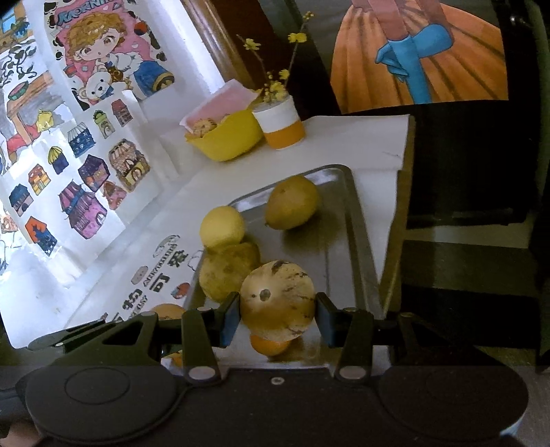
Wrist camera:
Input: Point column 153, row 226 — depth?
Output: 49.3 cm
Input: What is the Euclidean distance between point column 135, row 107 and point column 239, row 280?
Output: 48.7 cm
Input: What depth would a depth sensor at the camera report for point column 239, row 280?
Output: 22.9 cm
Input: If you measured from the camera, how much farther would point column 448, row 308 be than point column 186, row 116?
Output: 18.8 cm
